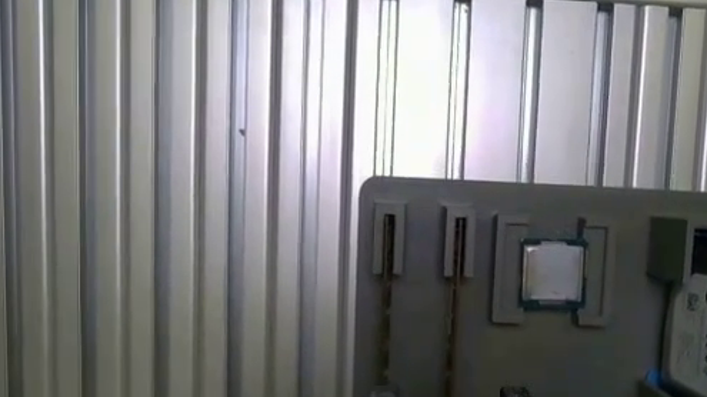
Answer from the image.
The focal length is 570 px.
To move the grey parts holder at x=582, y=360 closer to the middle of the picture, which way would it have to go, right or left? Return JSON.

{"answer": "left"}

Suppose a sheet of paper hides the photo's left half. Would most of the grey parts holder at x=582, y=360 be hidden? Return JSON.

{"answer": "no"}

